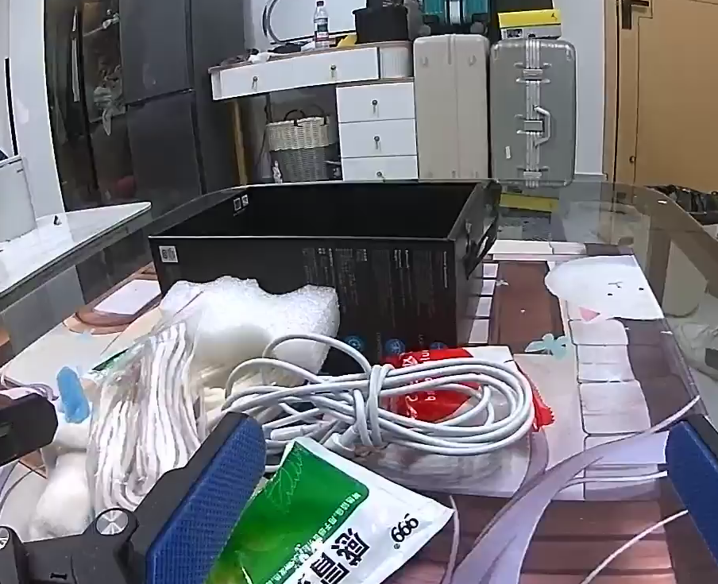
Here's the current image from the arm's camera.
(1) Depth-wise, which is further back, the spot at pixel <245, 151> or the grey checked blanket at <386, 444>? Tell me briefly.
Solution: I don't see a grey checked blanket.
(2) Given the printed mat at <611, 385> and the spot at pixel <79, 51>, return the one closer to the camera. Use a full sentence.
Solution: Checking the printed mat at <611, 385> against the spot at pixel <79, 51>, the one with less depth is the printed mat at <611, 385>.
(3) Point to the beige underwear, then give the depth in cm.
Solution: The camera can't see the beige underwear from here.
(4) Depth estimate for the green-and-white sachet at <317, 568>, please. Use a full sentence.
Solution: From where the picture was taken, the green-and-white sachet at <317, 568> is about 13.1 centimeters away.
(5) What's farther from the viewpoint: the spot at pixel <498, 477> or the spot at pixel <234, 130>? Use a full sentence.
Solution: Depth comparison of the spot at pixel <498, 477> and the spot at pixel <234, 130>: the farther is the spot at pixel <234, 130>.
